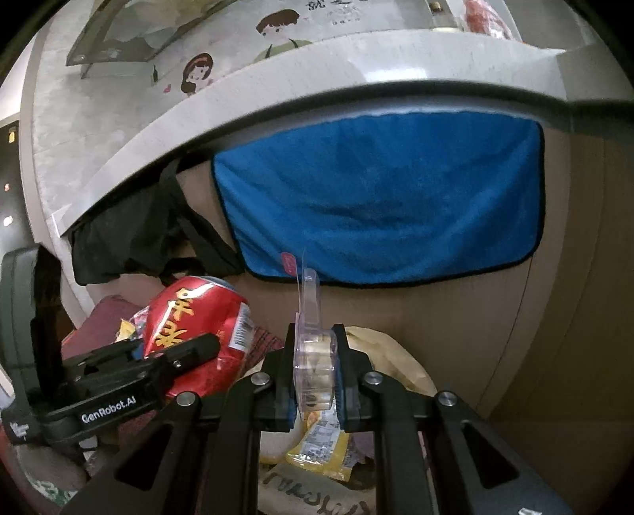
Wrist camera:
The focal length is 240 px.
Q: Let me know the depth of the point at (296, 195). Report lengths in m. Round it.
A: 0.23
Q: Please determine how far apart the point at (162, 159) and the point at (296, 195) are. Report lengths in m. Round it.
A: 0.20
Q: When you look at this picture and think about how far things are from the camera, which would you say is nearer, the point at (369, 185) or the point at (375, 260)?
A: point at (369, 185)
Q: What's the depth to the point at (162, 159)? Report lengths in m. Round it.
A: 0.25
